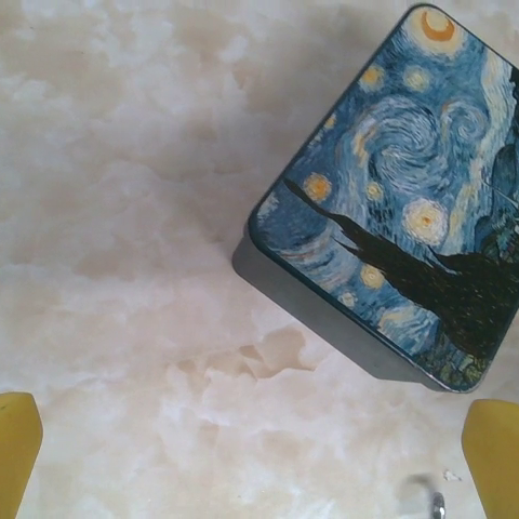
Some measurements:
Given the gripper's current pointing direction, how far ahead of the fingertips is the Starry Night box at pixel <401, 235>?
0.114 meters
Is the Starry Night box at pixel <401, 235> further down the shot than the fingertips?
no
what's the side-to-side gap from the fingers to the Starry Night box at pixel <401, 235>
right: 0.069 meters
